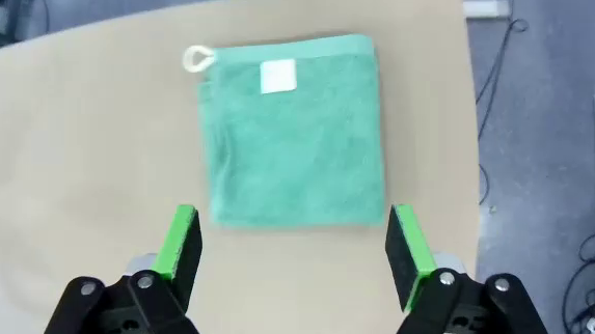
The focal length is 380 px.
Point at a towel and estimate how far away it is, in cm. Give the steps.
Position in the image: (296, 137)
Opposite edges: (280, 44), (293, 226)
Apparent size = √((293 − 280)² + (226 − 44)²) = 182 px
Physical size ≈ 17.7 cm
Distance from the camera = focal length × physical size / apparent size = 380 × 17.7 / 182 = 37.0 cm
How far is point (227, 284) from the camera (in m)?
0.390
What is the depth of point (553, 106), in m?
1.124
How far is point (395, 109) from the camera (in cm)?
36.3
